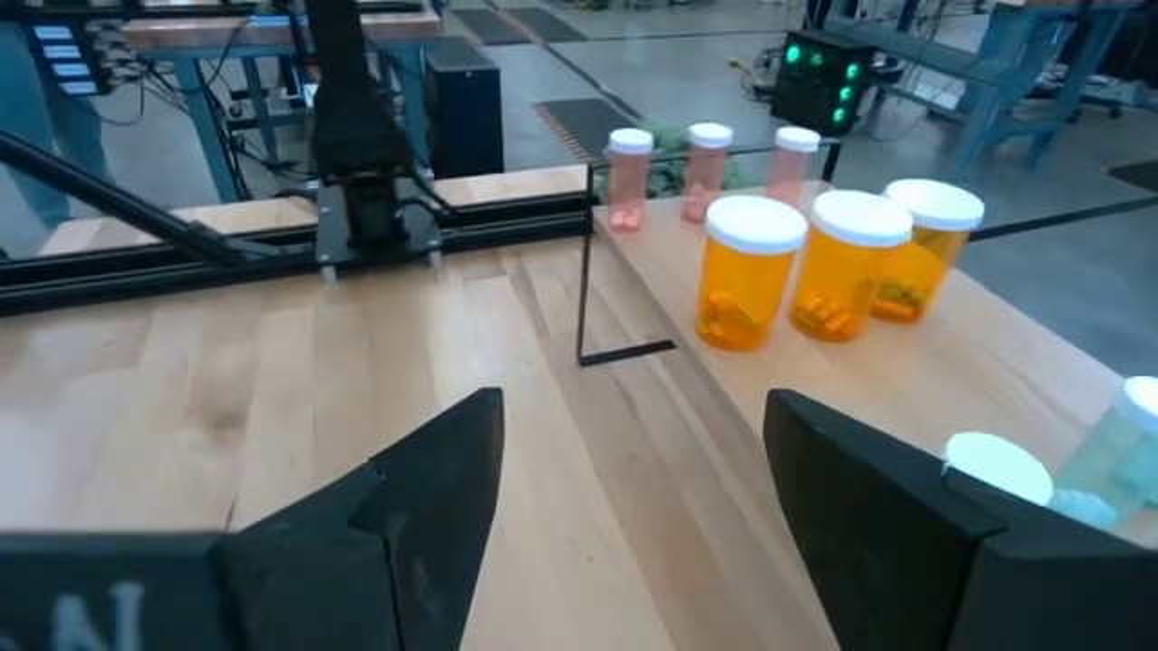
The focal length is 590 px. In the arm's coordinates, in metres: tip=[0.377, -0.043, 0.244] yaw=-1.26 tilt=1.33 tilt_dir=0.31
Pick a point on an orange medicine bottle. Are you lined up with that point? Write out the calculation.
Orange medicine bottle: pixel (862, 226)
Spot straight below the gripper: below the image
Gap right in the image ≈ 0.121 m
Gap up in the image ≈ 0.168 m
Image right, in the arm's axes = (cos(yaw), sin(yaw)) = (cos(-1.26), sin(-1.26)) = (0.306, -0.952)
Image up, in the arm's axes = (-sin(yaw), cos(yaw)) = (0.952, 0.306)
Move = gap right × image right + gap up × image up = 0.121 × (0.306, -0.952) + 0.168 × (0.952, 0.306) = (0.197, -0.064) m
New position = tip + move = (0.377, -0.043) + (0.197, -0.064) = (0.574, -0.107) m
Length of the move = √(0.197² + (-0.064)²) = 0.207 m
Lined up (within 0.02 m)? 0.207 ≥ 0.02, so no
